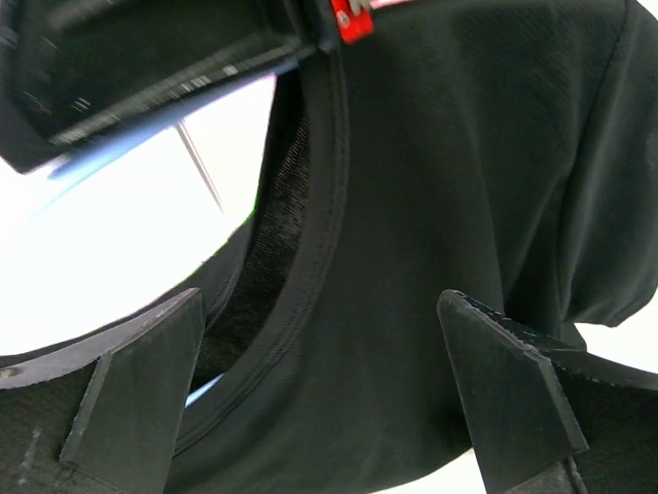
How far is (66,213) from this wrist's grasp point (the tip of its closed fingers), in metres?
0.561

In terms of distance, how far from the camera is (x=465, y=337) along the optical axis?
0.125 metres

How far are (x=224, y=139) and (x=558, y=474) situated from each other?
49.0 cm

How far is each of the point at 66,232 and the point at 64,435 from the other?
1.987 feet

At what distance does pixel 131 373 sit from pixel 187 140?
414 millimetres

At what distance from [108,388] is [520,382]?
0.292 ft

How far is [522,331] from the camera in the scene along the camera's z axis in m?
0.102

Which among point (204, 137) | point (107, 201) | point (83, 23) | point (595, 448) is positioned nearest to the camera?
point (595, 448)

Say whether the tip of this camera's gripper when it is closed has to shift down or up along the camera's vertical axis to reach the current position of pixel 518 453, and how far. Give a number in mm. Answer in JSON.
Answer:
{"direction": "down", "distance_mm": 27}

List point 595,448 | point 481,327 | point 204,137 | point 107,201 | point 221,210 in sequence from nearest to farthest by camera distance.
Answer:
point 595,448, point 481,327, point 204,137, point 221,210, point 107,201

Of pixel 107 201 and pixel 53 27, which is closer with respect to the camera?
pixel 53 27

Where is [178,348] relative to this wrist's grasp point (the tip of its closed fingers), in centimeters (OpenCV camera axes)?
(-4.4, 1.0, -2.9)

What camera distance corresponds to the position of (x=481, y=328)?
11.2 cm

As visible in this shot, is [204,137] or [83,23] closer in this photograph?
[83,23]

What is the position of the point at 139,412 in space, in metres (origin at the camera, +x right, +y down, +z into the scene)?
(-0.046, 0.039, 0.096)

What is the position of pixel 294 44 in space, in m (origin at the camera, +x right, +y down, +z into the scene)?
(-0.008, -0.048, 0.093)

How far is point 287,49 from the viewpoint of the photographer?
3.68 inches

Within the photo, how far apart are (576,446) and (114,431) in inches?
3.57

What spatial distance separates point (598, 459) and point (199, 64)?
0.112 meters

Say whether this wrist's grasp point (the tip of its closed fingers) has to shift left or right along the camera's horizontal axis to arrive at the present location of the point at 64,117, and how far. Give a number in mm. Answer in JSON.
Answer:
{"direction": "left", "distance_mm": 61}

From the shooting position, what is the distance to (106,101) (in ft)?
0.309

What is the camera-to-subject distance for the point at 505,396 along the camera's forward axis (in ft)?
0.319

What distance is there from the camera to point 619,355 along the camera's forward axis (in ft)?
1.199

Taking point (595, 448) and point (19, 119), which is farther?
point (19, 119)

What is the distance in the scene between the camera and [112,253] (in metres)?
0.625

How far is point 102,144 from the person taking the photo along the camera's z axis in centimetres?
10.0

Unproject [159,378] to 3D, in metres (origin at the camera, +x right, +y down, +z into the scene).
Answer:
(-0.046, 0.034, 0.107)
